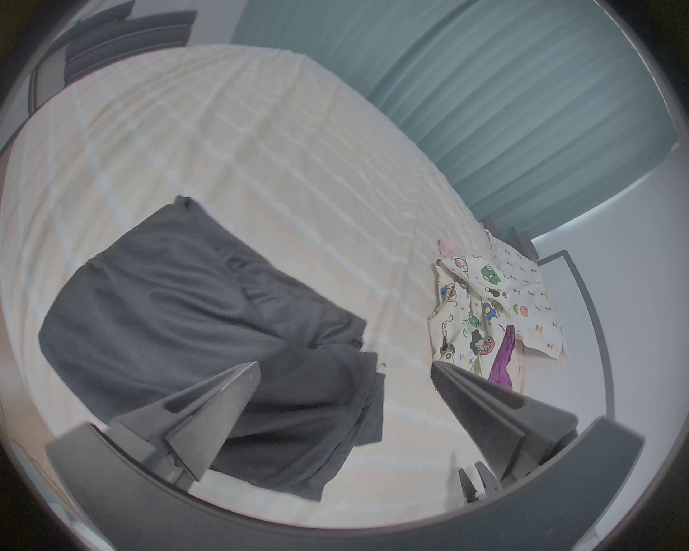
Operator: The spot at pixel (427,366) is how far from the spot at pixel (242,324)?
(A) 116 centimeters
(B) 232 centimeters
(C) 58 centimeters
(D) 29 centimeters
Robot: (D)
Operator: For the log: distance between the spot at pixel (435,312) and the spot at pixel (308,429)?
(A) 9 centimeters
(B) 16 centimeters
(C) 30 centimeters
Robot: (C)
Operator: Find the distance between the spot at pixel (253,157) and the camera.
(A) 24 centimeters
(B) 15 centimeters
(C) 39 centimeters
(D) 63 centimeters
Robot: (A)
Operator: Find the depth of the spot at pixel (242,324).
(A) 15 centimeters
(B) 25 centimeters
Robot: (A)
